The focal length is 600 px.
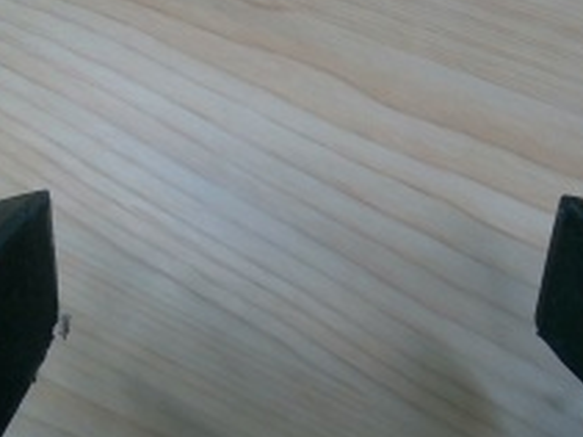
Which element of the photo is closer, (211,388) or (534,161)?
(211,388)

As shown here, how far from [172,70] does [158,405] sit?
0.280ft

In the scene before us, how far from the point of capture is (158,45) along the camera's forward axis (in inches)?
6.28

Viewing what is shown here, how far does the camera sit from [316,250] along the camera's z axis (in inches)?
5.18

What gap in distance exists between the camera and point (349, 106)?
0.15m

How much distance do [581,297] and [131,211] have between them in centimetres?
9.1

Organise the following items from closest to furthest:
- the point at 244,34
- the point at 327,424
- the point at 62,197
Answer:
the point at 327,424, the point at 62,197, the point at 244,34

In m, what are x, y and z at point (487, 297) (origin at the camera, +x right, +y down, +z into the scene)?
(0.040, 0.016, 0.128)

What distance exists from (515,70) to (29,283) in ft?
0.43

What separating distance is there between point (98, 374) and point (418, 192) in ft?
0.26

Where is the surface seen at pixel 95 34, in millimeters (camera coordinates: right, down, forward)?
(-55, -51, 161)

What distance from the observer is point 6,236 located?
0.244 ft

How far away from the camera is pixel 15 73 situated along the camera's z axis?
0.503 ft

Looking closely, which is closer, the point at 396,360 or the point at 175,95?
the point at 396,360

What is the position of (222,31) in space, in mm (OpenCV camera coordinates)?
(-19, -51, 163)

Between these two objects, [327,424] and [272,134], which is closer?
[327,424]

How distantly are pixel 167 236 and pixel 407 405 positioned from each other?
60 millimetres

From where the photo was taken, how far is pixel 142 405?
11.4cm

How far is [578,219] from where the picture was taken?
0.09 meters

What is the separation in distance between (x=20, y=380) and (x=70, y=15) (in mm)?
120

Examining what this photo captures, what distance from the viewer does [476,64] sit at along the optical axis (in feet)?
0.52

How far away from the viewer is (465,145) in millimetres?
146

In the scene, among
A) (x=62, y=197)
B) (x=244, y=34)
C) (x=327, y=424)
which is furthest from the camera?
(x=244, y=34)
